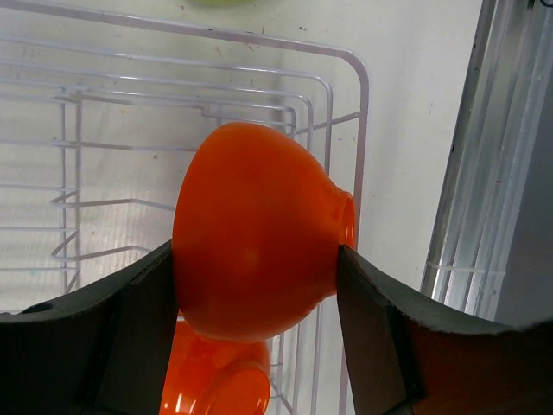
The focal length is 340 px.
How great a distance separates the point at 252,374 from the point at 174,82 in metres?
0.23

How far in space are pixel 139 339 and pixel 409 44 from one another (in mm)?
347

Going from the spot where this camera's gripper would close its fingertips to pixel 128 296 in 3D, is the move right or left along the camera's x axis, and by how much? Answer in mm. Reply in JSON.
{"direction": "left", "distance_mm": 33}

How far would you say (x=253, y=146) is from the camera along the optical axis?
13.7cm

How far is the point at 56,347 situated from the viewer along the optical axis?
61 millimetres

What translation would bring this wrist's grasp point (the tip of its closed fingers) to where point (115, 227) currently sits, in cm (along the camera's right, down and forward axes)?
(-12.4, -0.3, 12.5)

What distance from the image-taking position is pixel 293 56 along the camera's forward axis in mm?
298

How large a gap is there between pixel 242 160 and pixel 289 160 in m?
0.02

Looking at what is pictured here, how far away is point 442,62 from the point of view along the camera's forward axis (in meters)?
0.34

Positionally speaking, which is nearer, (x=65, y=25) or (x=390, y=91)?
(x=65, y=25)

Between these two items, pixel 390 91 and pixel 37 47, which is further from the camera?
pixel 390 91

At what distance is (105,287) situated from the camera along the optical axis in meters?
0.09

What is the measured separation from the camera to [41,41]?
0.812ft

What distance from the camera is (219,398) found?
200mm

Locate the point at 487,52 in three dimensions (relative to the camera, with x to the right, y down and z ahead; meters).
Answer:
(0.221, -0.164, 0.348)

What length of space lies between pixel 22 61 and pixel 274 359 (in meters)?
0.32

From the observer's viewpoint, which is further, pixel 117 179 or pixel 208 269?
pixel 117 179

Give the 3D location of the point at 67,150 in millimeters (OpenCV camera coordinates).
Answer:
(-162, -47, 261)

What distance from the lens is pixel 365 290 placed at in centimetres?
9.7

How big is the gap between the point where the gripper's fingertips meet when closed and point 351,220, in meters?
0.04

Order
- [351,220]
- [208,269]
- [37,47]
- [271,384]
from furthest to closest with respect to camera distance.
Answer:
1. [271,384]
2. [37,47]
3. [351,220]
4. [208,269]

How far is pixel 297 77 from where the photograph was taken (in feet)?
0.99

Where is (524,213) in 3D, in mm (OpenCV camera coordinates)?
(282, 4, 377)

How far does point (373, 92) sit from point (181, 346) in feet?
0.89

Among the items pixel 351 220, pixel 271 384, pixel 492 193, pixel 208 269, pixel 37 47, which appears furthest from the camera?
pixel 492 193

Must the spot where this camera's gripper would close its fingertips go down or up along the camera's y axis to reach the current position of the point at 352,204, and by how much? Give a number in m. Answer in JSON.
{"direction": "up", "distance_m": 0.020}

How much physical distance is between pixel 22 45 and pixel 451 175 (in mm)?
394
